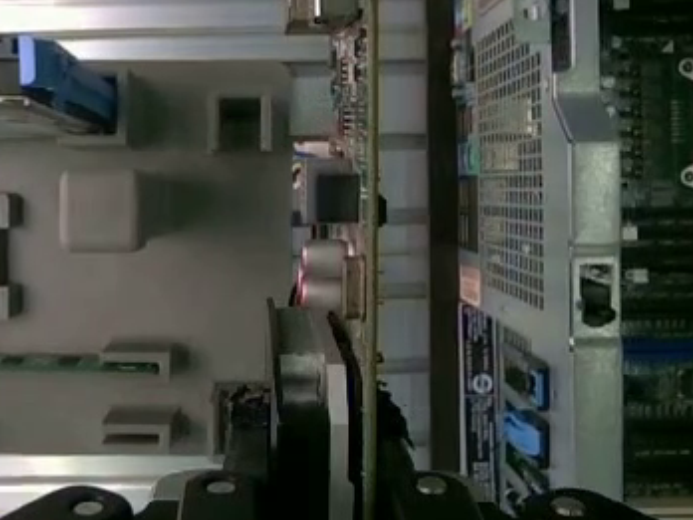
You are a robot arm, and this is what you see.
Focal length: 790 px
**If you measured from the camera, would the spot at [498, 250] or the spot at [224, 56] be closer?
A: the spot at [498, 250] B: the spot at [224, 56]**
A

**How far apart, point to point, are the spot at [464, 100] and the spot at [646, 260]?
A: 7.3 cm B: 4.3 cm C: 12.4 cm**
C

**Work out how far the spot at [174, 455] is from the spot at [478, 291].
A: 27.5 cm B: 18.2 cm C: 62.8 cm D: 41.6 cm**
B

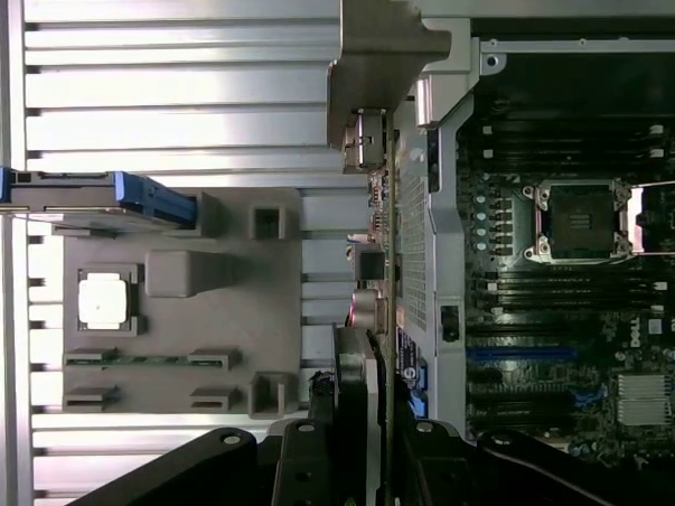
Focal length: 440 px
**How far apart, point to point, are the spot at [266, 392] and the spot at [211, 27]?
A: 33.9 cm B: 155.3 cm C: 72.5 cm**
A

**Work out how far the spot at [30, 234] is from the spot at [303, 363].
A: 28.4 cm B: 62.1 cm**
A

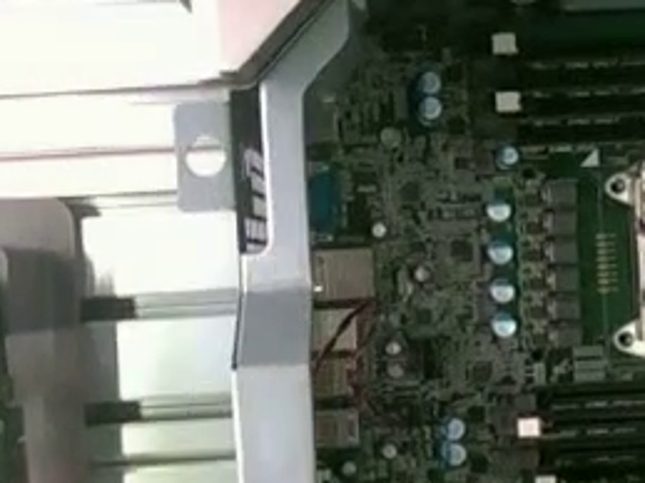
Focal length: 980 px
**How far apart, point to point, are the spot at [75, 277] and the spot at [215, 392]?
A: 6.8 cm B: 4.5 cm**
A

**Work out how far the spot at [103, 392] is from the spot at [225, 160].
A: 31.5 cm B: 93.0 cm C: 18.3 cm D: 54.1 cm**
C

